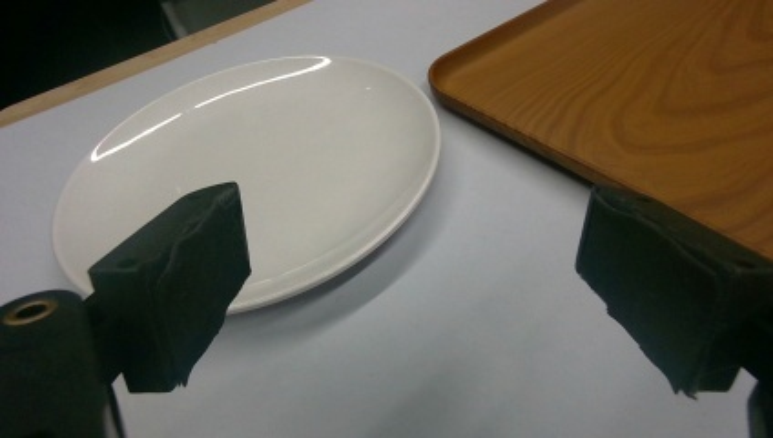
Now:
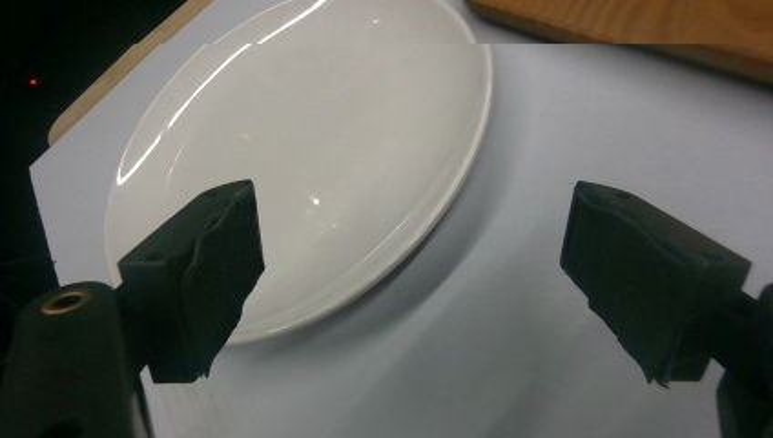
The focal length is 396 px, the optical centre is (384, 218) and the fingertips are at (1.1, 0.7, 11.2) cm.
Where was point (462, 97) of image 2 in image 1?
[414, 161]
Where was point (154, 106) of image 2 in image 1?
[137, 115]
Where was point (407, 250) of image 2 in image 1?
[356, 258]
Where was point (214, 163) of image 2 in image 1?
[186, 173]
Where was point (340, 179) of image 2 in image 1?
[302, 203]
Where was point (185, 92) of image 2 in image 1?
[170, 109]
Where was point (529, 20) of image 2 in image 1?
[480, 113]
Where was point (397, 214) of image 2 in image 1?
[348, 236]
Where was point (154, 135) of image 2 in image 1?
[129, 138]
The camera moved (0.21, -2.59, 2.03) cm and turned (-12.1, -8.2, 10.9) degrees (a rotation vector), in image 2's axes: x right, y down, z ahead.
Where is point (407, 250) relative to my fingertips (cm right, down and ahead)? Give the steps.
Same point in image 1: (356, 258)
Lens distortion: small
With the camera's turn undone = (356, 258) rotated by (12.1, 8.2, -10.9) degrees = (413, 174)
Shift in y = 174 − 250 = -76 px
Pixels from centre = 174 − 218 = -44 px
Depth = (focal length × move down − pixels from centre × move ahead) ÷ shift = (396 × (-2.59) − (-44) × 2.03) ÷ (-76) = (-1025.64 − (-89.32)) ÷ (-76) = -936.32 ÷ (-76) = 12.3 cm
Right of the camera = (x − centre x) × depth ÷ focal length = (407 − 384) × 12.3 ÷ 396 = 0.7 cm
Down from the camera = (y − centre y) × depth ÷ focal length = (250 − 218) × 12.3 ÷ 396 = 1.0 cm
Offset = (right, down, depth) − fingertips = (0.7, 1.0, 12.3) − (1.1, 0.7, 11.2) = (-0.4, 0.3, 1.1) cm
Between the fingers? maybe
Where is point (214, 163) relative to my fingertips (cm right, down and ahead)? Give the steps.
Same point in image 1: (186, 173)
Lens distortion: small
With the camera's turn undone = (186, 173) rotated by (12.1, 8.2, -10.9) degrees = (234, 124)
Shift in y = 124 − 163 = -39 px
Pixels from centre = 124 − 218 = -94 px
Depth = (focal length × move down − pixels from centre × move ahead) ÷ shift = (396 × (-2.59) − (-94) × 2.03) ÷ (-39) = (-1025.64 − (-190.82)) ÷ (-39) = -834.82 ÷ (-39) = 21.4 cm
Right of the camera = (x − centre x) × depth ÷ focal length = (214 − 384) × 21.4 ÷ 396 = -9.2 cm
Down from the camera = (y − centre y) × depth ÷ focal length = (163 − 218) × 21.4 ÷ 396 = -3.0 cm
Offset = (right, down, depth) − fingertips = (-9.2, -3.0, 21.4) − (1.1, 0.7, 11.2) = (-10.3, -3.7, 10.2) cm
Between the fingers? no
